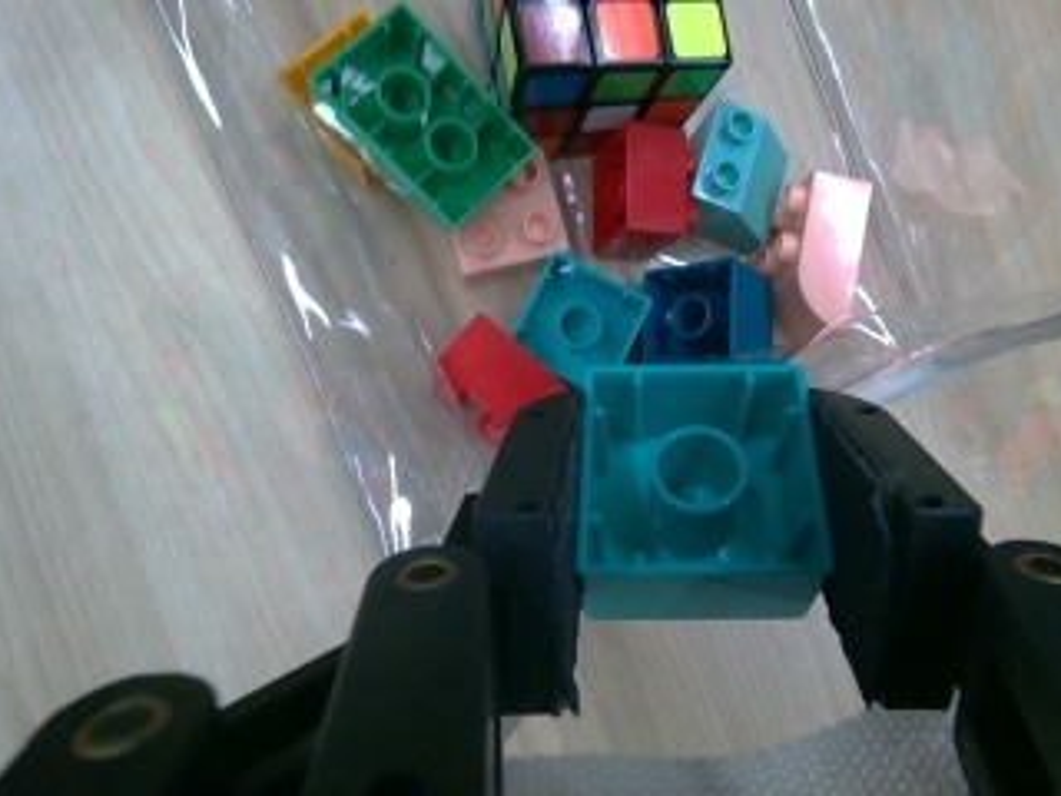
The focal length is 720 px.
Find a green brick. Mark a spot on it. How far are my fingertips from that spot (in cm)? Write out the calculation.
Where the fingertips would meet: pixel (692, 440), depth ≈ 11.2 cm
Green brick: pixel (426, 107), depth ≈ 17.9 cm
Forward = object depth - fingertip depth = 17.9 - 11.2 = 6.7 cm
Right of the fingertips ≈ -6.1 cm
Down from the fingertips ≈ -7.9 cm
Distance = √(forward² + right² + down²) = √(6.7² + (-6.1)² + (-7.9)²) = 12.0 cm
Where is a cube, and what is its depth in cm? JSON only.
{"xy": [605, 51], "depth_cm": 17.4}
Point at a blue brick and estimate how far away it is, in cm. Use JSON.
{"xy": [707, 306], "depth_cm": 21.2}
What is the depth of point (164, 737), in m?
0.050
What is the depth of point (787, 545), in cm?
8.8
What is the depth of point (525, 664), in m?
0.071
